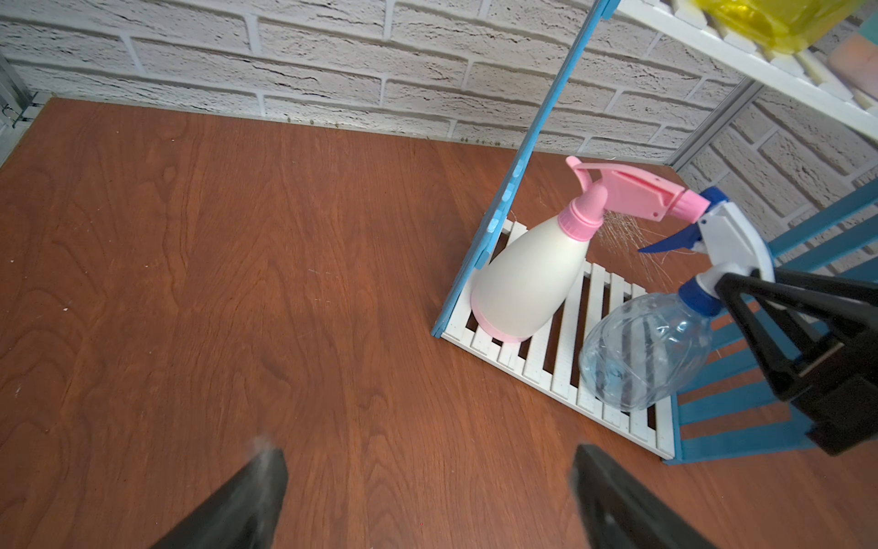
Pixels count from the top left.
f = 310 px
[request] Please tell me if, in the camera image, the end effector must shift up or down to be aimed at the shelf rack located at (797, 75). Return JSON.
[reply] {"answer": "up"}
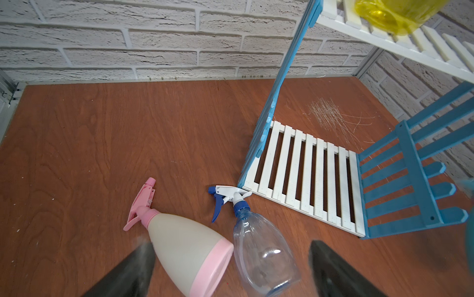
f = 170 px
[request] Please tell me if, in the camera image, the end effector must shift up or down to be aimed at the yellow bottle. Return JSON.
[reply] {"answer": "up"}
